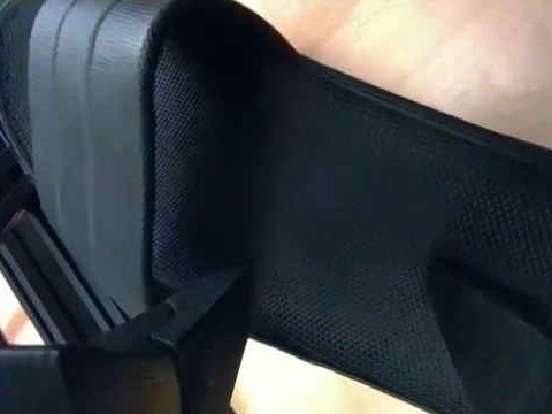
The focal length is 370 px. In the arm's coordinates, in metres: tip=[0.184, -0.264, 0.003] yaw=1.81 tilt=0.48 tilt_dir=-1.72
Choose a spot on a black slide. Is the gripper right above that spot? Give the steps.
Black slide: pixel (350, 207)
Going straight down, the gripper lands at: (352, 275)
Offset right in the picture ≈ 0.000 m
Offset up in the picture ≈ 0.021 m
Picture right, in the arm's axes = (cos(yaw), sin(yaw)) = (cos(1.81), sin(1.81)) = (-0.237, 0.972)
Picture up, in the arm's axes = (-sin(yaw), cos(yaw)) = (-0.972, -0.237)
Move = offset right × picture right + offset up × picture up = 0.000 × (-0.237, 0.972) + 0.021 × (-0.972, -0.237) = (-0.020, -0.005) m
Target = tip + move = (0.184, -0.264) + (-0.020, -0.005) = (0.164, -0.269) m
Distance to move = √((-0.020)² + (-0.005)²) = 0.021 m
Lined up (within 0.02 m)? 0.021 ≥ 0.02, so no
